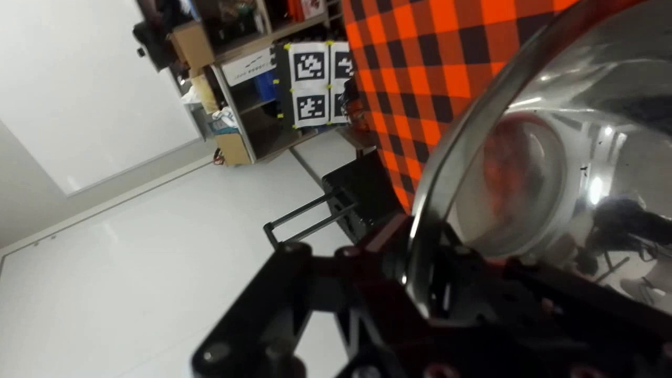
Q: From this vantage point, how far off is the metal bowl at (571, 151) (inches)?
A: 7.3
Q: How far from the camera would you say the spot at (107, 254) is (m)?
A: 2.394
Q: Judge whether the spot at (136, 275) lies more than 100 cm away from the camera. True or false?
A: true
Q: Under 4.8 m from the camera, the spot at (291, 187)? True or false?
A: true
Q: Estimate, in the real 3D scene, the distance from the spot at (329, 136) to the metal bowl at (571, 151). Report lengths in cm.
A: 275.0
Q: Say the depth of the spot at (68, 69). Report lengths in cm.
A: 229.5
